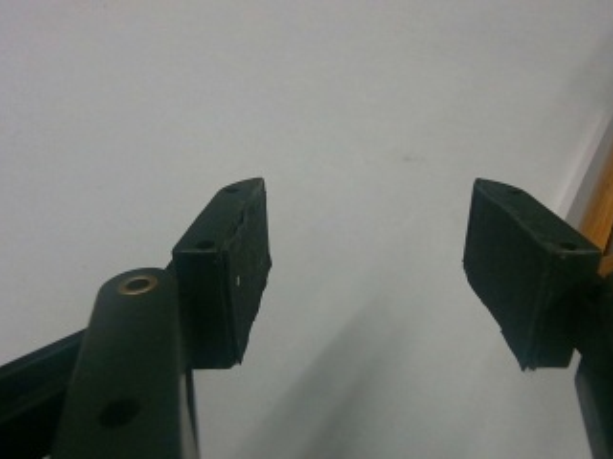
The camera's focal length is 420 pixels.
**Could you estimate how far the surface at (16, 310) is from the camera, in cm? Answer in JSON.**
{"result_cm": 14.2}

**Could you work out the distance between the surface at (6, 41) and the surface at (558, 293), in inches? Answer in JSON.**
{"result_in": 12.1}

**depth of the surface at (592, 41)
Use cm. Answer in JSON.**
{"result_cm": 32.2}

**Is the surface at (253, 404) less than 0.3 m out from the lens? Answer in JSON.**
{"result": true}

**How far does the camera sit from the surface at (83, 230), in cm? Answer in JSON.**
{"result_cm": 16.5}

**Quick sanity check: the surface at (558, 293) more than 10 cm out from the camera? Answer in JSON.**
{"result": false}

